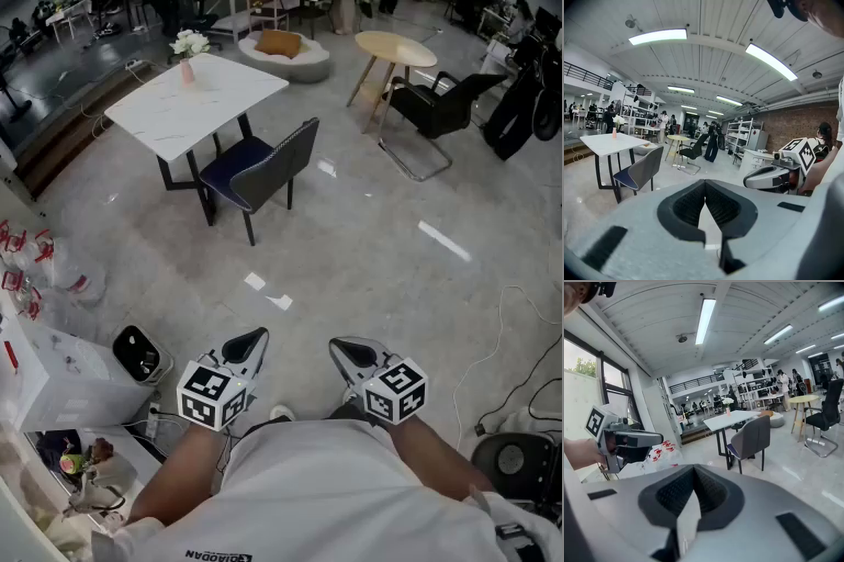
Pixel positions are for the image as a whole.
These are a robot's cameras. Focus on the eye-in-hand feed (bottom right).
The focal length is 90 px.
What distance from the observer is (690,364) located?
297.2 cm

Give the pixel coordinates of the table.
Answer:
(733, 419)

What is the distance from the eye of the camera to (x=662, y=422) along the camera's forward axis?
1.929 metres

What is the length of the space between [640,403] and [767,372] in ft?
17.362

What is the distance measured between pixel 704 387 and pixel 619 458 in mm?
4796

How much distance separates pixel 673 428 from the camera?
2191mm

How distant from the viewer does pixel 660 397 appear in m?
1.838

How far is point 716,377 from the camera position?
4.603 meters

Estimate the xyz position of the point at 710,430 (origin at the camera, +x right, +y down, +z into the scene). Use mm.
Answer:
(204, 282, 3030)

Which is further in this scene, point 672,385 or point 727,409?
point 672,385

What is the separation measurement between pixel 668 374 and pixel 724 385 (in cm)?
308.6

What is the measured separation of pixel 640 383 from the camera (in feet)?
5.552

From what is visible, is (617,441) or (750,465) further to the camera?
(750,465)

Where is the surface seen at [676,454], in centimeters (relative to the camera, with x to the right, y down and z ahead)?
(-46.5, 58.0, 141.9)

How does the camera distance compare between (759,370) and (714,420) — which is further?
(759,370)

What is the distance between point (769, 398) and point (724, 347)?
247.9 centimetres

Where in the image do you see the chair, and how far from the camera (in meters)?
(753,440), 0.756 meters

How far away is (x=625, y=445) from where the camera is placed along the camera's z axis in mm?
146

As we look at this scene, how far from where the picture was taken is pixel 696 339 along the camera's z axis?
59.48 inches
